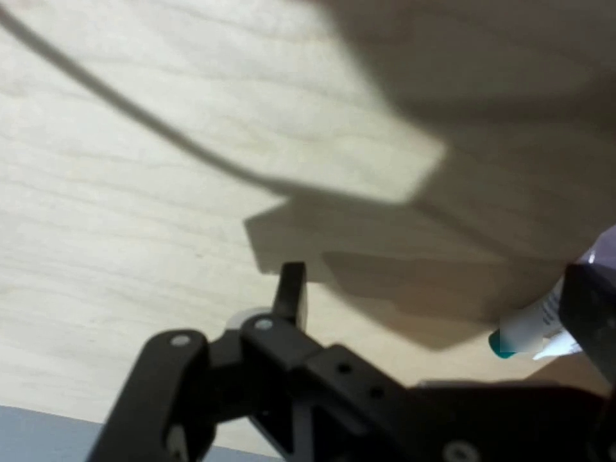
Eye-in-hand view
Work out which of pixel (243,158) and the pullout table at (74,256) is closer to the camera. Pixel (243,158)
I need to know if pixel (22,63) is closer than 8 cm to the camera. No
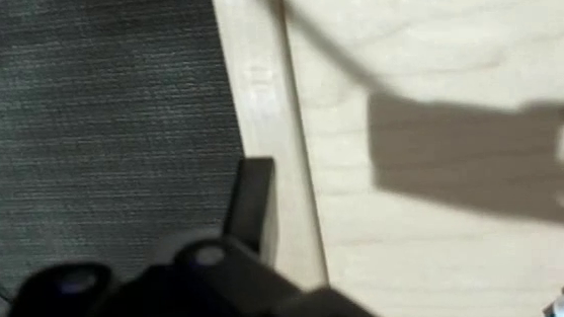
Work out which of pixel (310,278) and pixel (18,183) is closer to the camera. Pixel (310,278)
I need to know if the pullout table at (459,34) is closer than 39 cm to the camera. Yes
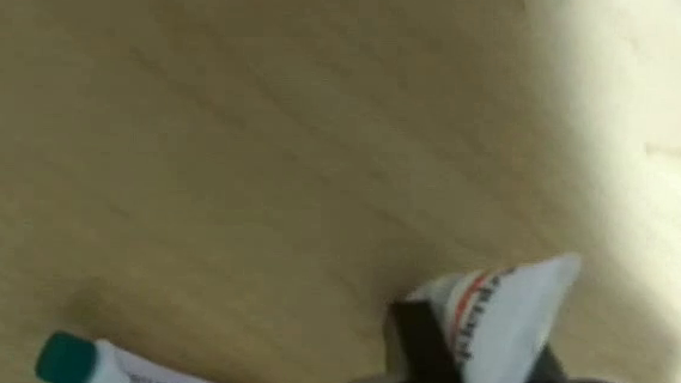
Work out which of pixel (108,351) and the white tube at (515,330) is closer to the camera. The white tube at (515,330)
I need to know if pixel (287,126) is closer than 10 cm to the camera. No
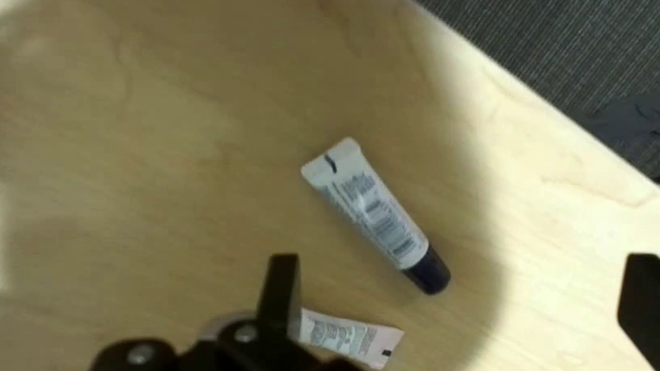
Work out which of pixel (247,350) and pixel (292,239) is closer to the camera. Pixel (247,350)
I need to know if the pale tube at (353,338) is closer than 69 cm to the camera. Yes
